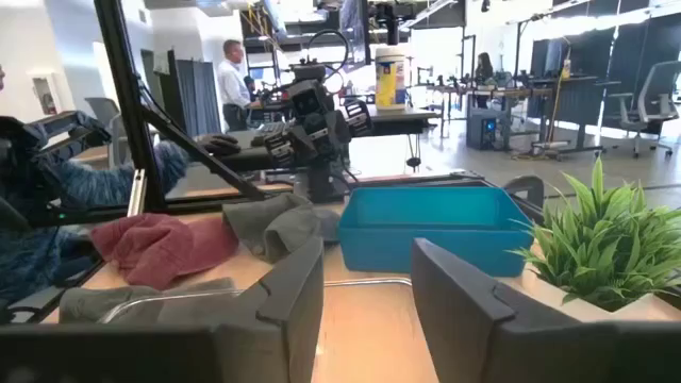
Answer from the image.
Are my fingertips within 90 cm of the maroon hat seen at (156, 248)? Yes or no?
yes
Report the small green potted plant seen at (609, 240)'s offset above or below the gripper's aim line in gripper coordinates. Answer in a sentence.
The TCP, moving up or down in the gripper frame to center on the small green potted plant seen at (609, 240), needs to go 3 in down.
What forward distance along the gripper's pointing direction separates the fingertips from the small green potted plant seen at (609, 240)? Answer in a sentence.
The remaining forward travel before the fingers are even with the small green potted plant seen at (609, 240) is 6 in.
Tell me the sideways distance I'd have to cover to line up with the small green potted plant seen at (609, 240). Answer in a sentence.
To be in line with the small green potted plant seen at (609, 240), the fingertips should slide 8 in to the right.
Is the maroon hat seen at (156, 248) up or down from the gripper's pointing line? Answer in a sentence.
For pointing at the maroon hat seen at (156, 248), the required vertical shift in the end effector's frame is down.
